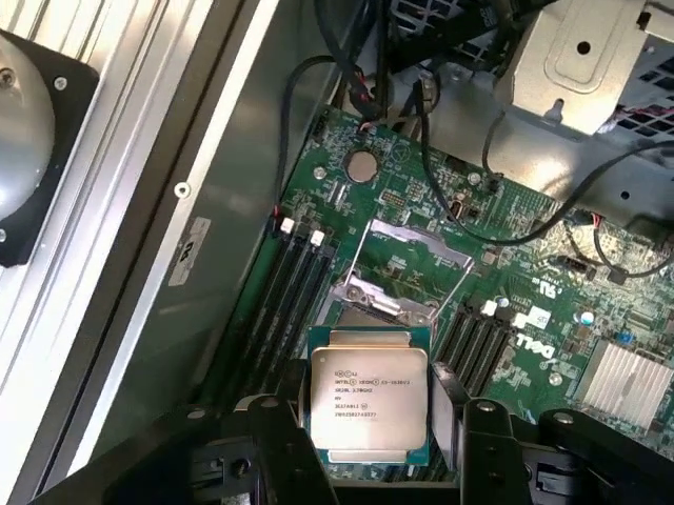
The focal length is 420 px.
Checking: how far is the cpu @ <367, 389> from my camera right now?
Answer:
13.8 cm
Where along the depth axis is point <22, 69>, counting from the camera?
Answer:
27.6 cm
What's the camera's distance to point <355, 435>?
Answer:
13.7 cm
